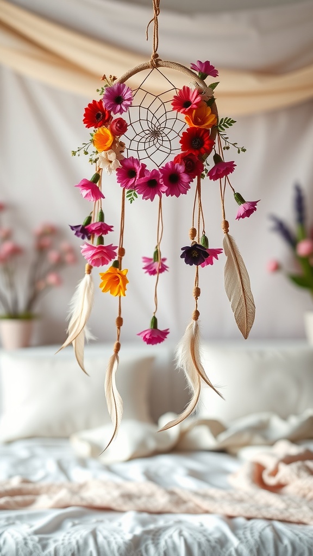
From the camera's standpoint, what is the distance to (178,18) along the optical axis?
2.60 metres

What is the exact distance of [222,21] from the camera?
2650 millimetres

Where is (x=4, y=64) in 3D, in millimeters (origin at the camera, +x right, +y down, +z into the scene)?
(-701, -987, 2602)

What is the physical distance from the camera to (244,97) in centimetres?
262

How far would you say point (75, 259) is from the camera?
8.96 feet

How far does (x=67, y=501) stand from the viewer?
64.1 inches

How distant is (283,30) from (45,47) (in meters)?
1.11

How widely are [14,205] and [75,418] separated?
111 cm

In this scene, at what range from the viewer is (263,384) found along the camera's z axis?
2.38m

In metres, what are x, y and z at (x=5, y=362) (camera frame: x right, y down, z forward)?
(-0.64, 0.36, 2.40)

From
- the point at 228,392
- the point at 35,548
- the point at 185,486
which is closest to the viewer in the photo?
the point at 35,548

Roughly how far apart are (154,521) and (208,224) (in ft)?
5.07

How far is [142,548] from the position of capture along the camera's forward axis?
1403mm

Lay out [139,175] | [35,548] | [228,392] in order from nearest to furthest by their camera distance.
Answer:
1. [139,175]
2. [35,548]
3. [228,392]

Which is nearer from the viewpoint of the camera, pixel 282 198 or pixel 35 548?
pixel 35 548

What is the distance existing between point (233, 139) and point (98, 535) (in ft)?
6.53

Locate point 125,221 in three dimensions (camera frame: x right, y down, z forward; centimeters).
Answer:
(-15, -28, 275)

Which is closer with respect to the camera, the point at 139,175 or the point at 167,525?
the point at 139,175

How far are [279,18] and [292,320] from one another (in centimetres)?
146

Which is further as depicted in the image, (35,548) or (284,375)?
(284,375)

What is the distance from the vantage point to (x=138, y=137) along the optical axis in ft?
7.61

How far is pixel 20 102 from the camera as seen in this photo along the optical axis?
2736mm

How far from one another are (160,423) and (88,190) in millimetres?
1497
